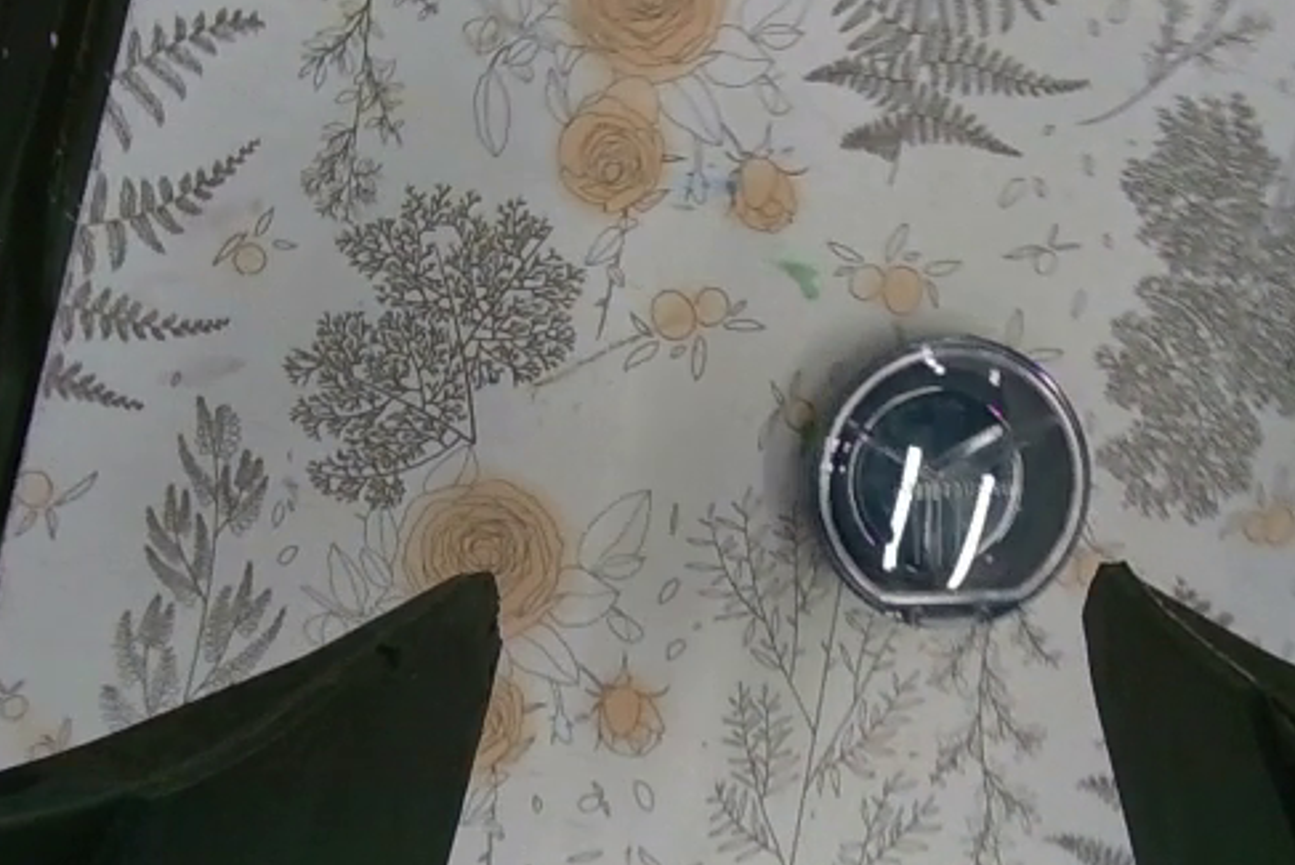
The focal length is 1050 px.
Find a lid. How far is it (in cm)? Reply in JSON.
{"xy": [950, 485], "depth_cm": 26.7}
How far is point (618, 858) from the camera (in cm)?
27.3
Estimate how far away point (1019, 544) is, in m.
0.27
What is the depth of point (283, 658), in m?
0.26
